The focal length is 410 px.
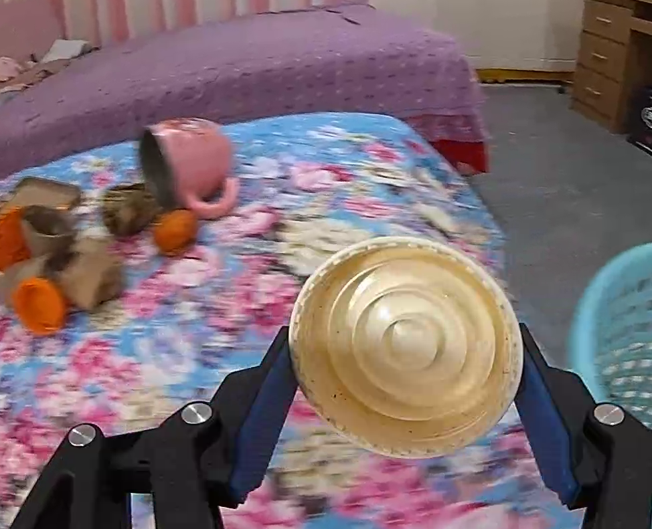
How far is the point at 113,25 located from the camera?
7.649ft

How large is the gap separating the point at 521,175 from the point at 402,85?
0.662 metres

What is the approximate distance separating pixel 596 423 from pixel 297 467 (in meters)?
0.134

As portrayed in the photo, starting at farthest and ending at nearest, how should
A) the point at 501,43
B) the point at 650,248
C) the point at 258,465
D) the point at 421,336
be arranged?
the point at 501,43 > the point at 650,248 > the point at 421,336 > the point at 258,465

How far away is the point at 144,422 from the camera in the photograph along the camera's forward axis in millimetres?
189

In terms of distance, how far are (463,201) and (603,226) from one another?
0.952 meters

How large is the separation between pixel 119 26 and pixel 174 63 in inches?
77.62

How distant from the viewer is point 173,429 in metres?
0.073

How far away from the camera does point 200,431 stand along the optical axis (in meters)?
0.074

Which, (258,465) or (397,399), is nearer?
(258,465)

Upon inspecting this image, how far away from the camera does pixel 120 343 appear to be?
9.19 inches

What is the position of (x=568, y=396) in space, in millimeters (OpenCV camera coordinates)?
(51, 30, 75)

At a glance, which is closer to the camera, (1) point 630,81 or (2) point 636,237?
(2) point 636,237

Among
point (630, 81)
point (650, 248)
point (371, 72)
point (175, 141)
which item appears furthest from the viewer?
point (630, 81)

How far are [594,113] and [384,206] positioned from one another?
2.077m

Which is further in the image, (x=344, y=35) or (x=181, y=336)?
(x=344, y=35)

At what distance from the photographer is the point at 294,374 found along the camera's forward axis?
0.109m

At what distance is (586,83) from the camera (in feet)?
5.612

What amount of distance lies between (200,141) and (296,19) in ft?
5.355

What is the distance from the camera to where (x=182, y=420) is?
7.6 cm

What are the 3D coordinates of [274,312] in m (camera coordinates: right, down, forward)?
(-0.031, 0.028, 0.243)

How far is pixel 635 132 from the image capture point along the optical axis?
1472mm

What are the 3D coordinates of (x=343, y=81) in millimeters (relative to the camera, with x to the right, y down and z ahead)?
(32, -440, 935)
